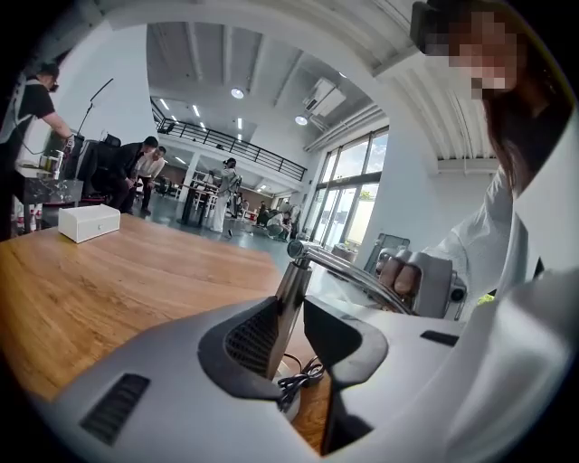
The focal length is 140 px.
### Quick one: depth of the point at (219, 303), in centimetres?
33.2 centimetres

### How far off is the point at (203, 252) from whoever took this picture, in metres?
0.601 metres

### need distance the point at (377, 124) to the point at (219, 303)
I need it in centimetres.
560.4 centimetres

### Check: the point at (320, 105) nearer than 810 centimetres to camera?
yes

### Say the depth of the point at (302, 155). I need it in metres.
6.631 metres

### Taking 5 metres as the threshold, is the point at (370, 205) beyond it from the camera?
no

